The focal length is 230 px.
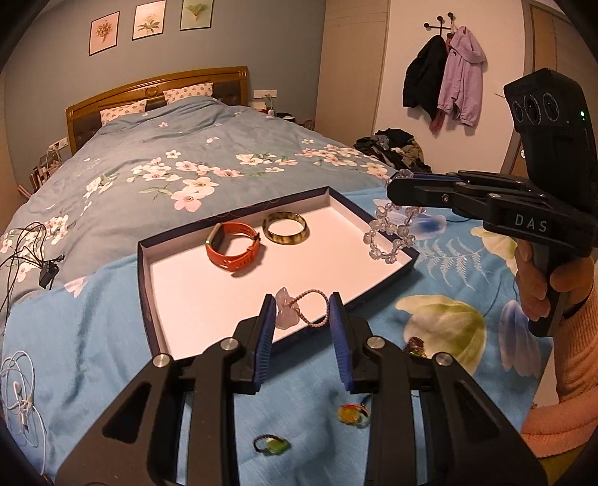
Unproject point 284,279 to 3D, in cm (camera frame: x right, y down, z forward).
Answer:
(-1.8, 4.1, 25.2)

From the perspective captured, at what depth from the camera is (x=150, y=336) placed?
0.494 feet

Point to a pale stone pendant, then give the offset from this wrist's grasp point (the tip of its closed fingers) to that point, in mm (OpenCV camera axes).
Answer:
(286,308), offset (-8, 2, -9)

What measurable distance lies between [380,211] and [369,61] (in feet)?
7.106

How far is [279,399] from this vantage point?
152 mm

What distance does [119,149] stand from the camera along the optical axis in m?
0.757

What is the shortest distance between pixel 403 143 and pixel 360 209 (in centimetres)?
151.1

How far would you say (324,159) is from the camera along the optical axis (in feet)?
2.661

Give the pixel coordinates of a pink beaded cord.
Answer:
[312,310]

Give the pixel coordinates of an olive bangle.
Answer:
(285,228)

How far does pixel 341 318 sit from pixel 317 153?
0.867m

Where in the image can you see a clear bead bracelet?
(389,236)

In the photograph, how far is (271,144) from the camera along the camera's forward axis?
0.947m

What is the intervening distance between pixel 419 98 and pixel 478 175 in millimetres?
1570

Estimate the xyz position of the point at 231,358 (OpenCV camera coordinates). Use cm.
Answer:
(-2.4, 4.1, 7.0)

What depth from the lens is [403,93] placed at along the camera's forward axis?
1348 millimetres

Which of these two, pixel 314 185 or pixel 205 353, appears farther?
pixel 314 185

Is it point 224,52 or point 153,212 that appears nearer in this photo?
point 153,212

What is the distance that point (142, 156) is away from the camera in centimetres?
65.6

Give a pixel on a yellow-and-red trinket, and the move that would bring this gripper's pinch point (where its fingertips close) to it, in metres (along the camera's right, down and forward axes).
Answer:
(353, 414), offset (0.041, 0.099, 0.007)

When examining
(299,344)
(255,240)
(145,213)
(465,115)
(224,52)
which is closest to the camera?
(299,344)

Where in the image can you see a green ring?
(272, 446)

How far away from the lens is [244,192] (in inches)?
20.82
